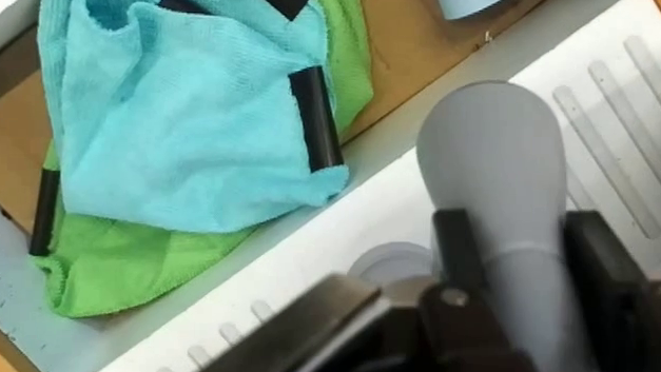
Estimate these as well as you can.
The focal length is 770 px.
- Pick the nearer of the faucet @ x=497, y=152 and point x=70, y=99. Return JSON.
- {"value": "faucet @ x=497, y=152"}
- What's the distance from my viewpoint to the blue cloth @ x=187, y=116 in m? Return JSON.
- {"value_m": 0.375}
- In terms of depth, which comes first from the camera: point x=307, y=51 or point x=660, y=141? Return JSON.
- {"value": "point x=660, y=141"}
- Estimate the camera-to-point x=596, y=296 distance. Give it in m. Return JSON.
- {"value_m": 0.146}
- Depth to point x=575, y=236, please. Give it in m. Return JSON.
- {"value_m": 0.160}
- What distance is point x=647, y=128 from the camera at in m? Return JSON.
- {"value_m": 0.322}
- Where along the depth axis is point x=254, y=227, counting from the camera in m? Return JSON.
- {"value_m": 0.407}
